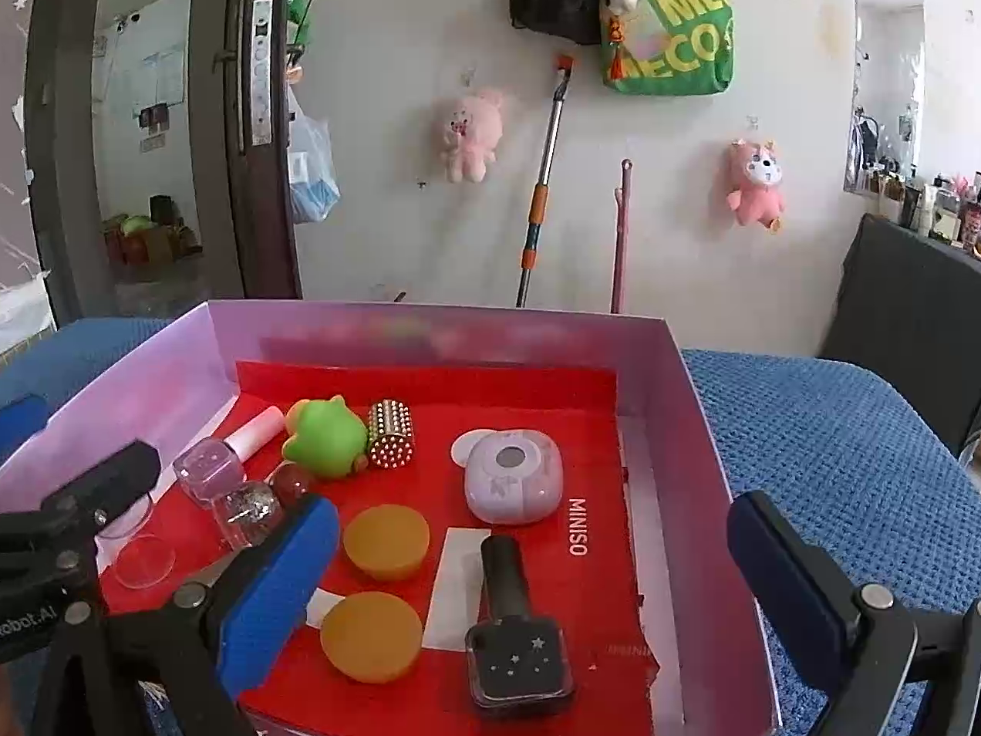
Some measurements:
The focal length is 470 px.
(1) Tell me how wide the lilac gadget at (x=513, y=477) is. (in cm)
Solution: I'd put it at 4.7cm.
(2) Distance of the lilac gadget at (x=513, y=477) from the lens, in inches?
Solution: Roughly 8.1in from the viewpoint.
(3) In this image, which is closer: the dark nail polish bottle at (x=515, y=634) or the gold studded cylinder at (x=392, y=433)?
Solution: The dark nail polish bottle is the nearer one.
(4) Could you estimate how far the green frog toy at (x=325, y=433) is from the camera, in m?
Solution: About 0.223m from the camera.
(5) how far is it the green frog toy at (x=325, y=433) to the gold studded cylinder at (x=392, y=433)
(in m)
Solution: About 0.035m.
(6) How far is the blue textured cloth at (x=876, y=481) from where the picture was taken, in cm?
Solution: Maybe 23.1cm.
